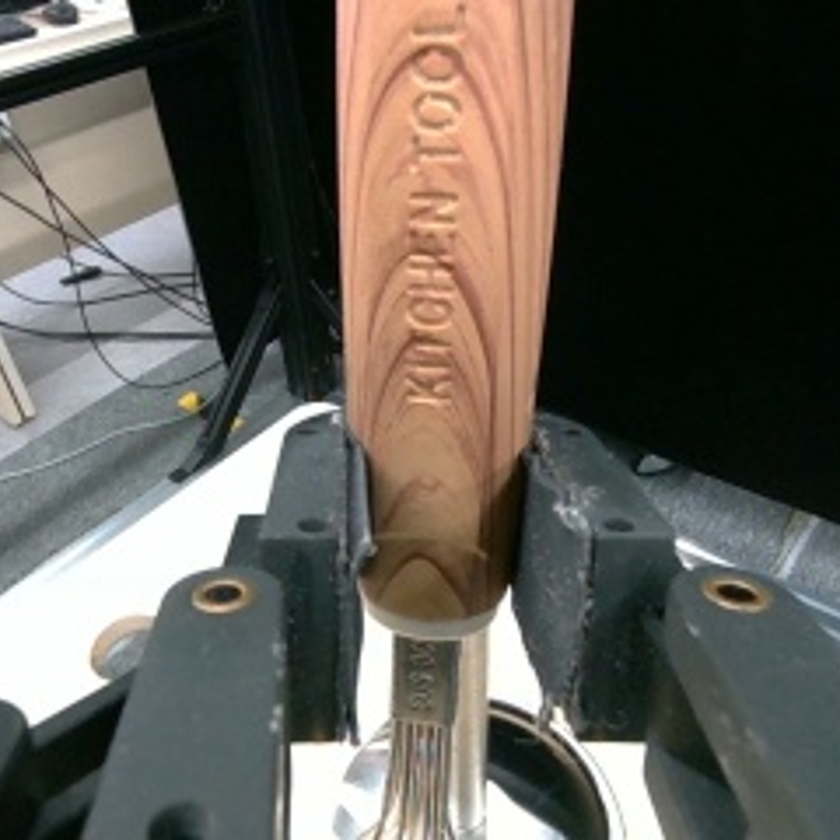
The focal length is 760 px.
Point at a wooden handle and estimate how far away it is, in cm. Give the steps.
Pixel: (446, 299)
Endpoints: (344, 320), (544, 320)
Span in pixels = 544 - 344 = 200 px
Actual span: about 2.4 cm
Distance from the camera = focal length * actual span / span in pixels = 760 * 2.4 / 200 = 9.1 cm
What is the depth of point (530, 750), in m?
0.397
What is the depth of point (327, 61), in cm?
121.0
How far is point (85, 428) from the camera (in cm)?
168.6
